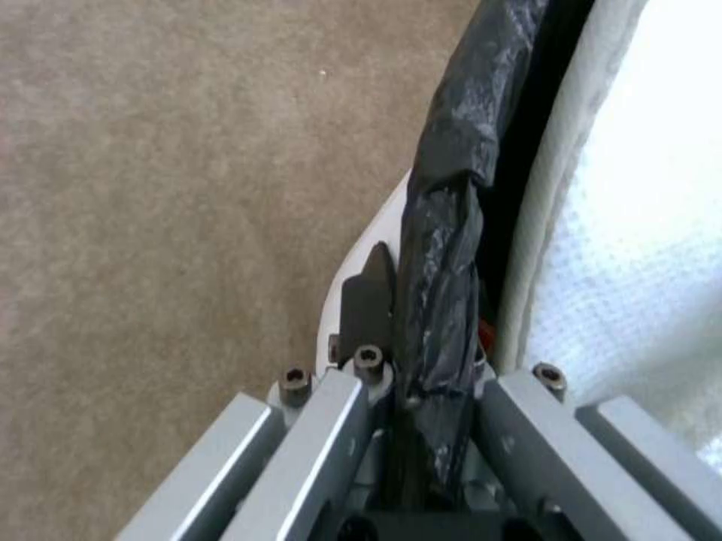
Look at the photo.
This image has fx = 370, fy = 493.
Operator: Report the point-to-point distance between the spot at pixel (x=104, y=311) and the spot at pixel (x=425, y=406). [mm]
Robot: ~380 mm.
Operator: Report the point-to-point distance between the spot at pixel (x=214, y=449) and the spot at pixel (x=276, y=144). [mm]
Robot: ~402 mm.
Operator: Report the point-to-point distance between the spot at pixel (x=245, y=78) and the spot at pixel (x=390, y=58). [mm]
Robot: ~199 mm.
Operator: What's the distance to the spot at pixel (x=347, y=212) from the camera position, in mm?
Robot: ~427 mm.
